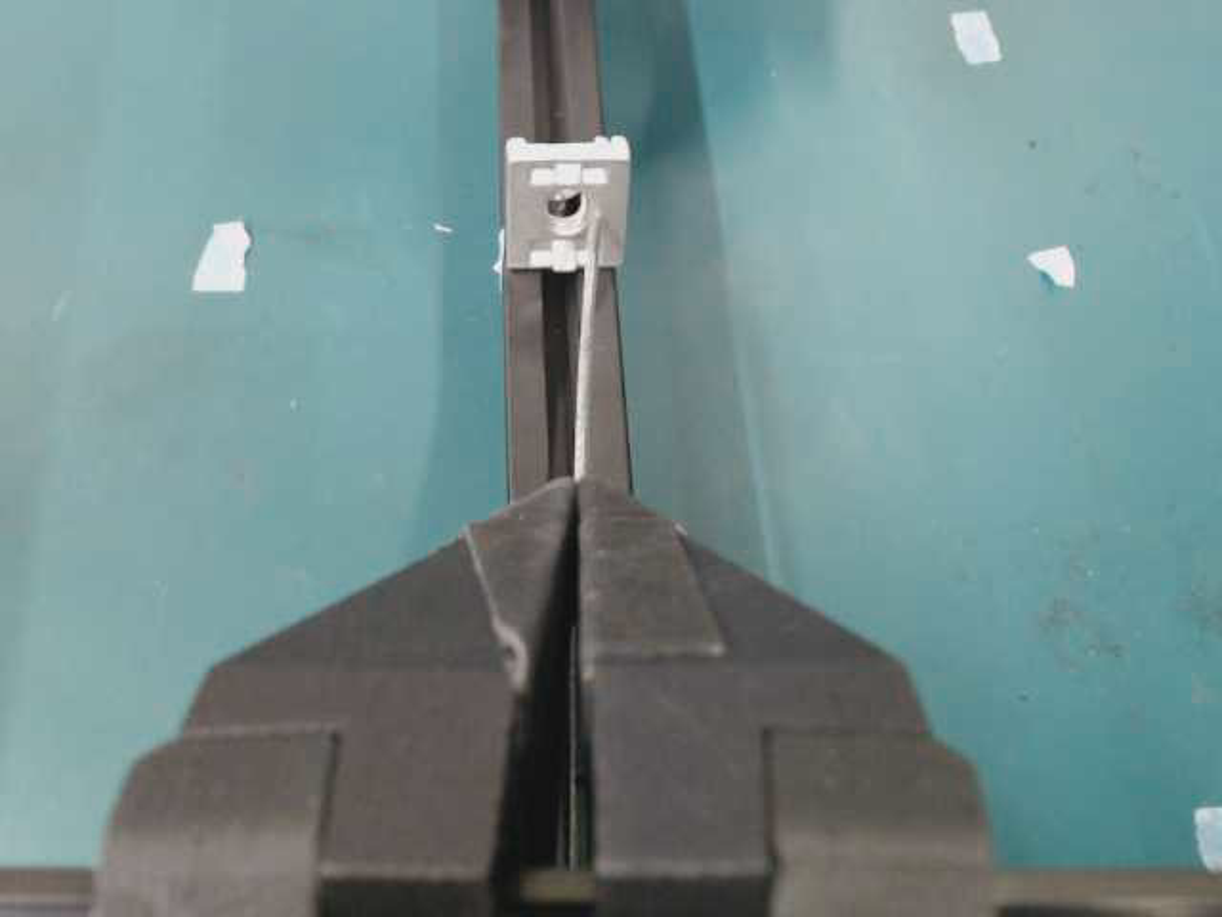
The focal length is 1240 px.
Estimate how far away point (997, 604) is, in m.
0.23
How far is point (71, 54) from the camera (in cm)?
28.9
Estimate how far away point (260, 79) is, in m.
0.29
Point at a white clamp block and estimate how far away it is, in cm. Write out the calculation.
Position in the image: (558, 182)
Endpoints: (506, 204), (627, 204)
Apparent span = 627 - 506 = 121 px
True span ≈ 2.0 cm
Depth = focal length * true span / apparent span = 1240 * 2.0 / 121 = 20.5 cm
